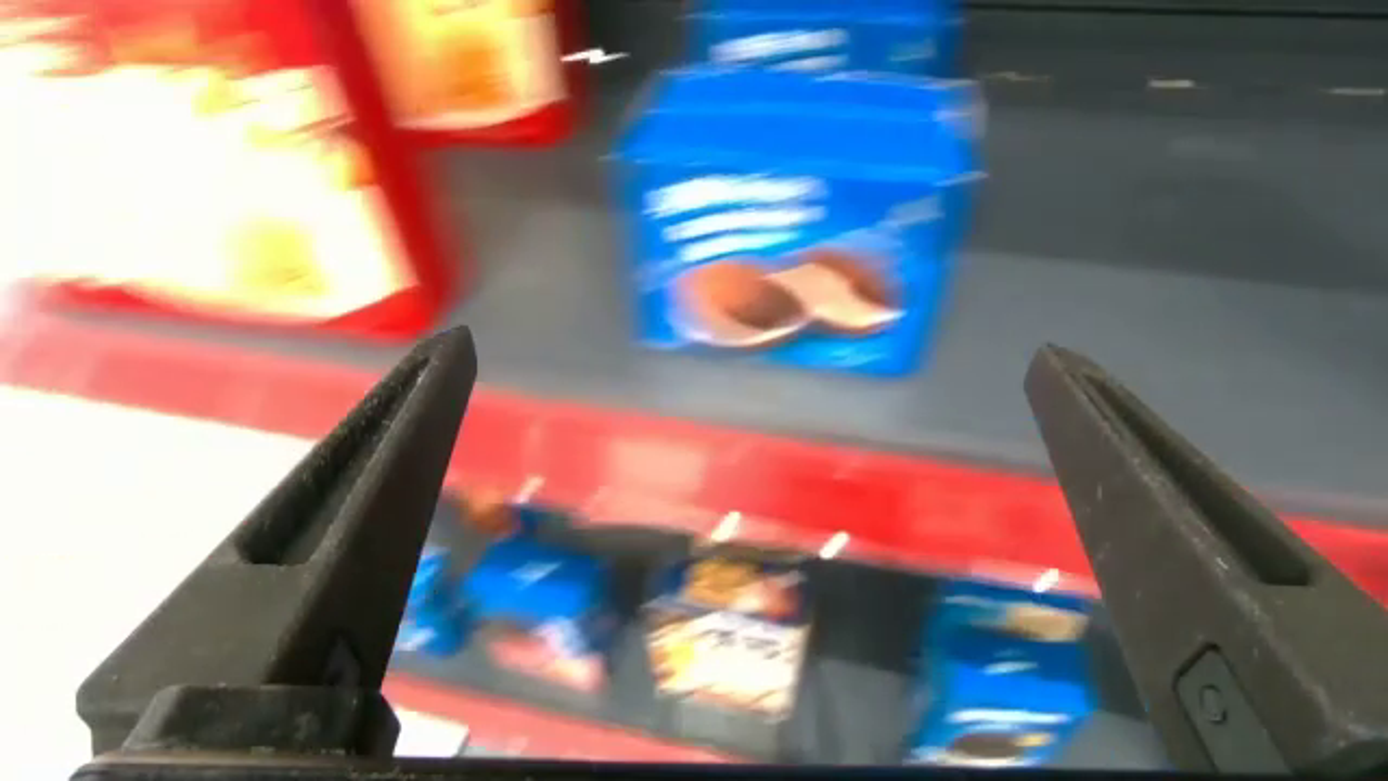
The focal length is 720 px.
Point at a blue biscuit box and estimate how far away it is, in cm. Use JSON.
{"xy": [797, 174], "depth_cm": 23.7}
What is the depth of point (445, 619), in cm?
62.1
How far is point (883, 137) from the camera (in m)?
0.24
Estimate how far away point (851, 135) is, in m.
0.24
